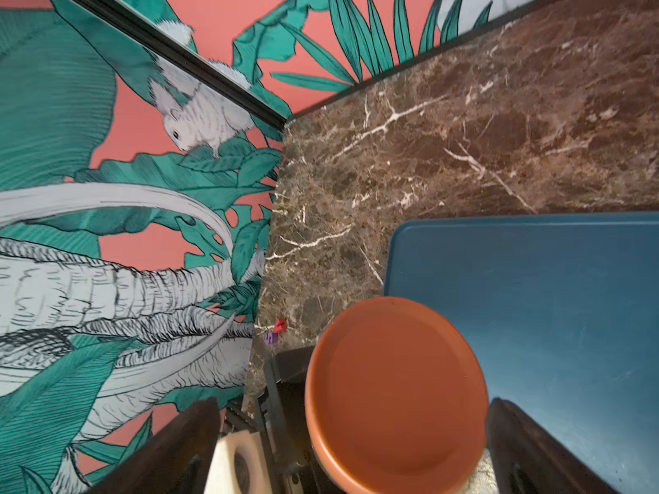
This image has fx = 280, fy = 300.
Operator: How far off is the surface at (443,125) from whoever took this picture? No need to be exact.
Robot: 44 centimeters
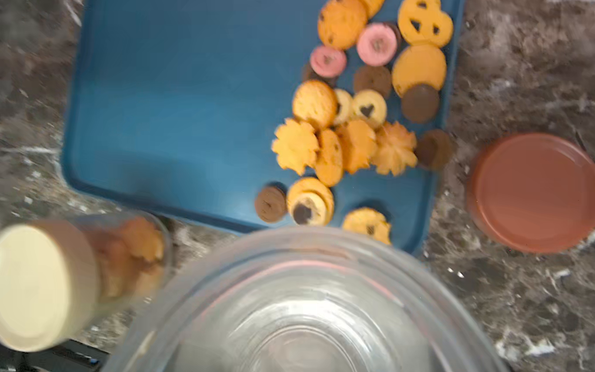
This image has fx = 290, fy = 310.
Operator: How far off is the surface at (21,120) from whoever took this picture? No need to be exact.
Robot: 35 centimeters
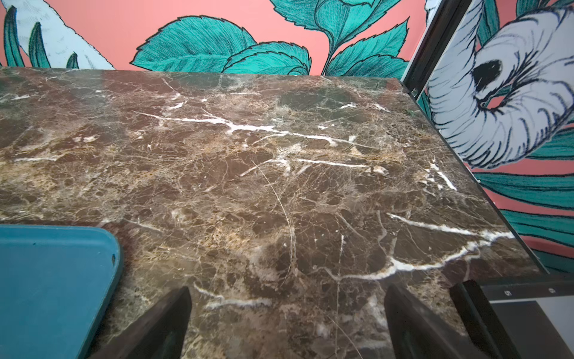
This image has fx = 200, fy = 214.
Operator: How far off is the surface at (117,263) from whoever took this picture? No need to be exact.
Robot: 14 centimeters
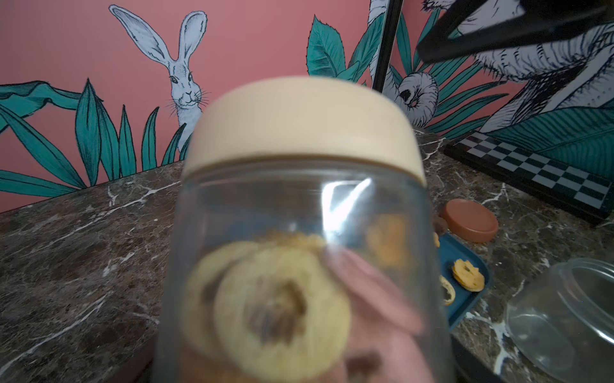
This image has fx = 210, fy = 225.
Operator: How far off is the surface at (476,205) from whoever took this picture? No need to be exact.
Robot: 40 centimeters
